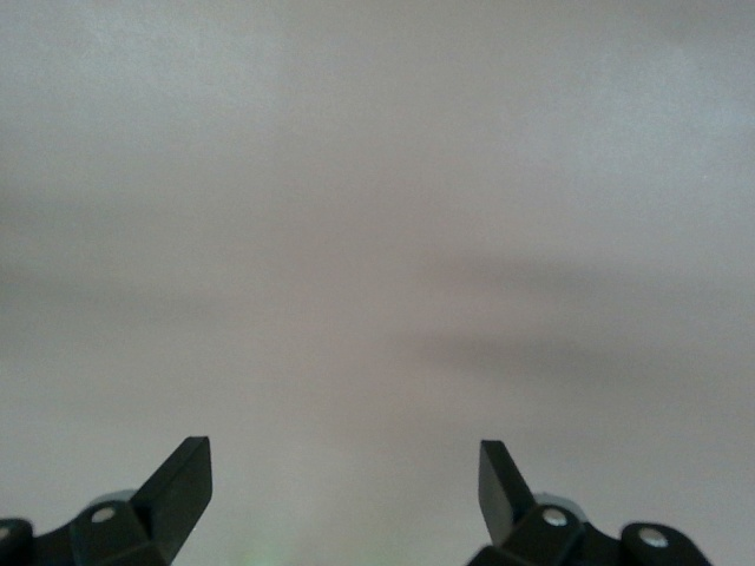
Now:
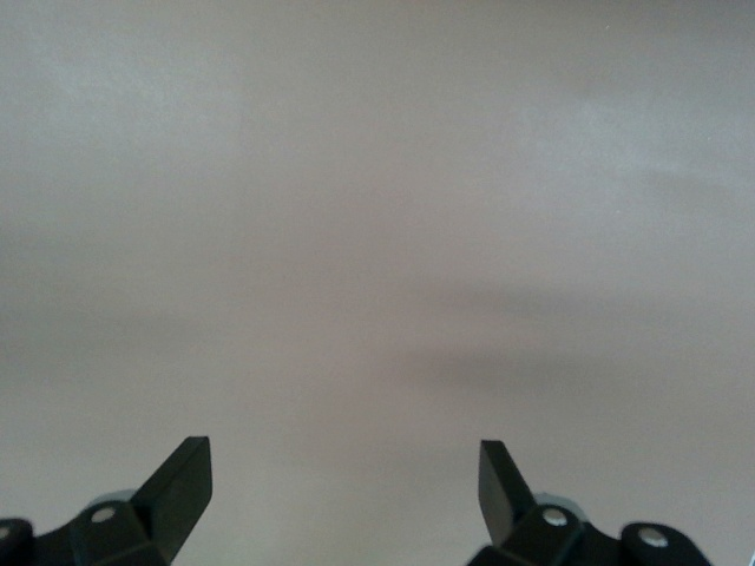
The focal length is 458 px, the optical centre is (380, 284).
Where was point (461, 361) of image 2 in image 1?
[515, 339]
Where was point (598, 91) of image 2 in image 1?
[695, 32]
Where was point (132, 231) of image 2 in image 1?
[167, 191]
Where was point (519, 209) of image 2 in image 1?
[590, 172]
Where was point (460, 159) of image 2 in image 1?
[526, 115]
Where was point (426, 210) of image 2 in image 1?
[484, 172]
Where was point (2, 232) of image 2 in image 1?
[36, 191]
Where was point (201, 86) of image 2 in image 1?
[239, 30]
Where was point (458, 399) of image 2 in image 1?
[509, 379]
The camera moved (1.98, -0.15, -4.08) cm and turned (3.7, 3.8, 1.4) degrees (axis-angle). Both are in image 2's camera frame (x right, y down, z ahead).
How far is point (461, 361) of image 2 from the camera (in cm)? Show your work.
Match in image 1: (515, 339)
Lens distortion: small
Without the rotation = (515, 339) rotated by (-3.7, -3.8, -1.4) degrees = (485, 365)
Disparity in x = 485 - 461 = 24 px
Pixels from centre = 485 - 380 = 105 px
Depth = (focal length · move right - pixels from centre · move ahead) / disparity = (458 · 1.98 - 105 · (-4.08)) / 24 = (906.84 - (-428.4)) / 24 = 1335.24 / 24 = 55.6 cm
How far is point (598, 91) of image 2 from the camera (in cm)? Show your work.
Match in image 1: (695, 32)
Lens distortion: small
Without the rotation = (695, 32) rotated by (-3.7, -3.8, -1.4) degrees = (638, 72)
Disparity in x = 638 - 598 = 40 px
Pixels from centre = 638 - 380 = 258 px
Depth = (focal length · move right - pixels from centre · move ahead) / disparity = (458 · 1.98 - 258 · (-4.08)) / 40 = (906.84 - (-1052.64)) / 40 = 1959.48 / 40 = 49.0 cm
